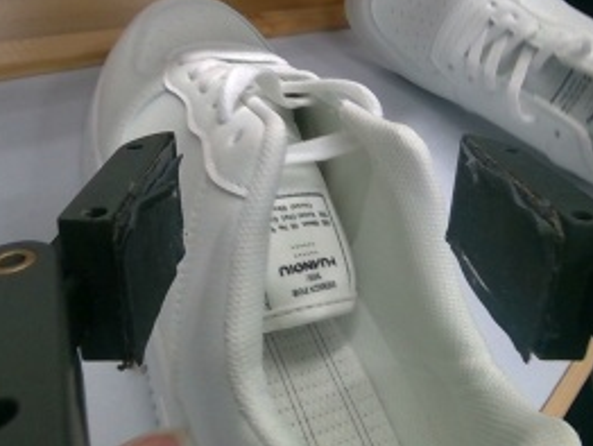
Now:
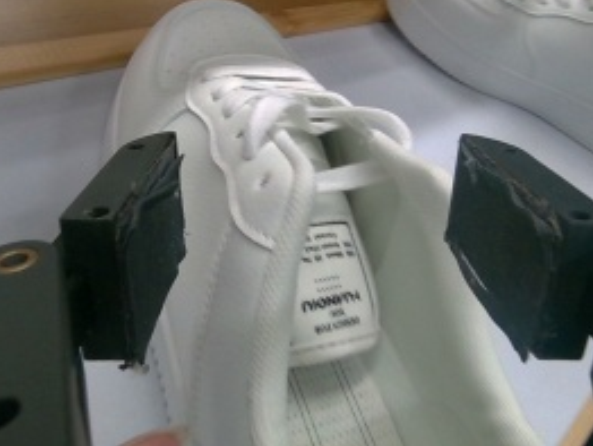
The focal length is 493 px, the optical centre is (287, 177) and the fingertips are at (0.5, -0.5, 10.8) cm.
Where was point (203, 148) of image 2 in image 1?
[181, 121]
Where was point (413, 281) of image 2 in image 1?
[386, 244]
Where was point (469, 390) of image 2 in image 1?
[443, 342]
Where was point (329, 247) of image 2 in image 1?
[304, 216]
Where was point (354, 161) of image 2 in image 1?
[326, 133]
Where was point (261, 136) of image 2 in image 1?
[234, 101]
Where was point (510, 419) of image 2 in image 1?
[481, 364]
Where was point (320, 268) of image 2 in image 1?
[296, 235]
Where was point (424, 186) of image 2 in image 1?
[394, 150]
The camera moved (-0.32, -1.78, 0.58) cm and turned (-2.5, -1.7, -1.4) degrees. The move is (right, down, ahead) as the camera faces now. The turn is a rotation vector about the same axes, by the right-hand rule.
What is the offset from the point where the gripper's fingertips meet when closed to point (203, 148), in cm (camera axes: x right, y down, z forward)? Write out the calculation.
Same point in image 1: (181, 121)
Lens distortion: small
Corrected for the turn = (181, 121) rotated by (2.5, 1.7, 1.4) degrees = (197, 97)
Disparity in y = 97 - 148 = -51 px
Pixels from centre = 97 - 177 = -80 px
Depth = (focal length * move down - pixels from centre * move ahead) / disparity = (493 * (-1.78) - (-80) * 0.58) / (-51) = (-877.54 - (-46.4)) / (-51) = -831.14 / (-51) = 16.3 cm
Right of the camera = (x - centre x) * depth / focal length = (203 - 287) * 16.3 / 493 = -2.8 cm
Down from the camera = (y - centre y) * depth / focal length = (148 - 177) * 16.3 / 493 = -1.0 cm
Offset = (right, down, depth) - fingertips = (-2.8, -1.0, 16.3) - (0.5, -0.5, 10.8) = (-3.3, -0.5, 5.5) cm
Between the fingers? no
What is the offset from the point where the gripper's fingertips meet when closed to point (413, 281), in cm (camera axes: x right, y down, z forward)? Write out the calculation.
Same point in image 1: (386, 244)
Lens distortion: small
Corrected for the turn = (386, 244) rotated by (2.5, 1.7, 1.4) degrees = (399, 225)
Disparity in y = 225 - 281 = -56 px
Pixels from centre = 225 - 177 = 48 px
Depth = (focal length * move down - pixels from centre * move ahead) / disparity = (493 * (-1.78) - 48 * 0.58) / (-56) = (-877.54 - 27.84) / (-56) = -905.38 / (-56) = 16.2 cm
Right of the camera = (x - centre x) * depth / focal length = (413 - 287) * 16.2 / 493 = 4.1 cm
Down from the camera = (y - centre y) * depth / focal length = (281 - 177) * 16.2 / 493 = 3.4 cm
Offset = (right, down, depth) - fingertips = (4.1, 3.4, 16.2) - (0.5, -0.5, 10.8) = (3.6, 3.9, 5.4) cm
Between the fingers? no
